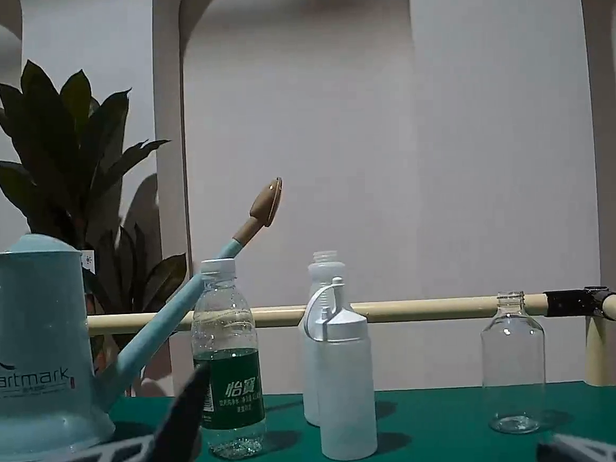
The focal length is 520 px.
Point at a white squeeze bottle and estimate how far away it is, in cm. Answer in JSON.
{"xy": [341, 351], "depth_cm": 44.7}
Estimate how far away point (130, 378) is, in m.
0.536
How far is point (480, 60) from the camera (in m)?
1.451
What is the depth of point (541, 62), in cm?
143.6
